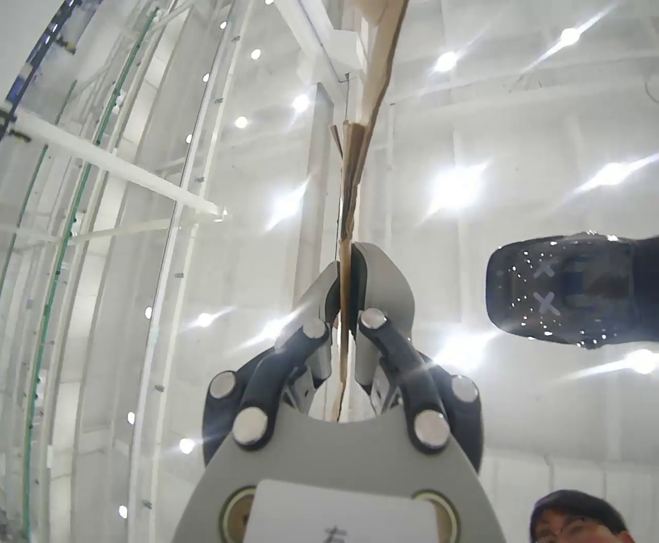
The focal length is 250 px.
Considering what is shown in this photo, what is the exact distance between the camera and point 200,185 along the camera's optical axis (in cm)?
389.5

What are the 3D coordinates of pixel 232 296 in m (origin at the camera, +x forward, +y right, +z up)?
(3.521, -1.423, -0.534)

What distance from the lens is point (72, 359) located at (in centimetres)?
361.5

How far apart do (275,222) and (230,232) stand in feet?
2.412

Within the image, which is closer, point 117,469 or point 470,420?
point 470,420

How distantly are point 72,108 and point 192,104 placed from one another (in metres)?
1.964

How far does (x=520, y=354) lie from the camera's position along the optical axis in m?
3.280

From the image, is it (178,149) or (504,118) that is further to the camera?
(178,149)

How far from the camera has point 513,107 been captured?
120.29 inches

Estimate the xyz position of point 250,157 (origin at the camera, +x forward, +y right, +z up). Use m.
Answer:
(3.966, -1.316, 1.671)

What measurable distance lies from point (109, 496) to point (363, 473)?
19.893 feet

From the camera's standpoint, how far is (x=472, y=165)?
11.046ft

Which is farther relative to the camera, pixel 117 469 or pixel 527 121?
pixel 117 469

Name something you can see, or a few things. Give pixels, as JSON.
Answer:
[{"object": "carton", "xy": [355, 180]}]

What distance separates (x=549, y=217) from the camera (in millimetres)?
2975

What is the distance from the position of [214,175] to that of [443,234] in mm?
3744

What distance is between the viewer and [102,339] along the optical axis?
3.686 m

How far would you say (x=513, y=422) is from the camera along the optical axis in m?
3.353
